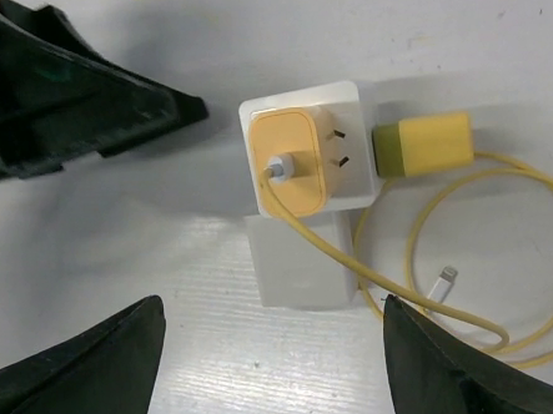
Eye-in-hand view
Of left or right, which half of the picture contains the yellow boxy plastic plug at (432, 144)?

Right.

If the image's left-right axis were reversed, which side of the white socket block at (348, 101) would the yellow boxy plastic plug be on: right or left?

Left.

